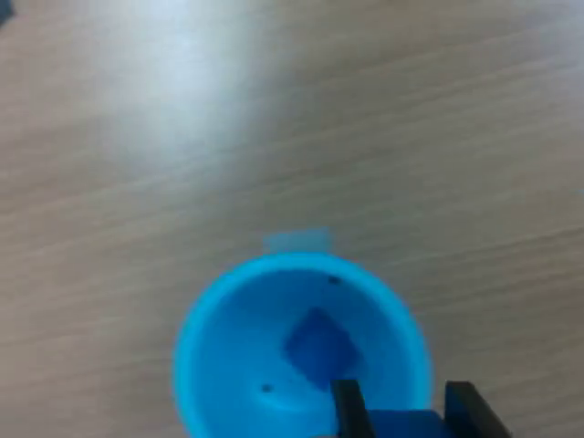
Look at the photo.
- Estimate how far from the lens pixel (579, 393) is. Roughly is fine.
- 29 centimeters from the camera.
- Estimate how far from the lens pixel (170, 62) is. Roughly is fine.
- 29 centimeters from the camera.
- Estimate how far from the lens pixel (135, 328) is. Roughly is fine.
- 30 centimeters from the camera.
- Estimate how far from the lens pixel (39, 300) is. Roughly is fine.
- 30 centimeters from the camera.
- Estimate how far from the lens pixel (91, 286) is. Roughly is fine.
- 30 centimeters from the camera.
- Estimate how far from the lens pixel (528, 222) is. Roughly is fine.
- 29 centimeters from the camera.
